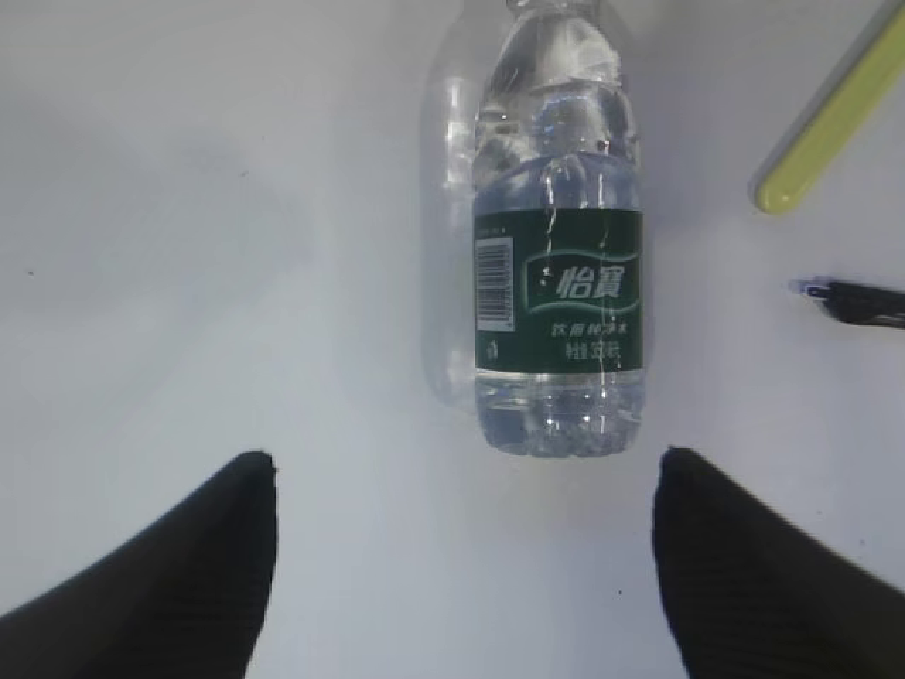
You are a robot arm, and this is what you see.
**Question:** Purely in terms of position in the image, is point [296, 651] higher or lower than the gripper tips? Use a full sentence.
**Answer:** In the image, point [296, 651] appears lower than the gripper tips.

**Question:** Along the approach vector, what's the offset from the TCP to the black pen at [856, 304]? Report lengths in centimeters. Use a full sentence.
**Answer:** To be level with the black pen at [856, 304], the gripper must still advance 16.5 cm.

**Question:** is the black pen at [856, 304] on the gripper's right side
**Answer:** yes

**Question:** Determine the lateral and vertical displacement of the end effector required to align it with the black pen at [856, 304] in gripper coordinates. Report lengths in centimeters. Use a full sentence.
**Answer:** Aligning the claw with the black pen at [856, 304] in the gripper's frame takes 15.9 cm to the right and 2.4 cm down.

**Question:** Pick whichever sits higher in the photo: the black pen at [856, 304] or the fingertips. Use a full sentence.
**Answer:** The black pen at [856, 304] is higher in the photo.

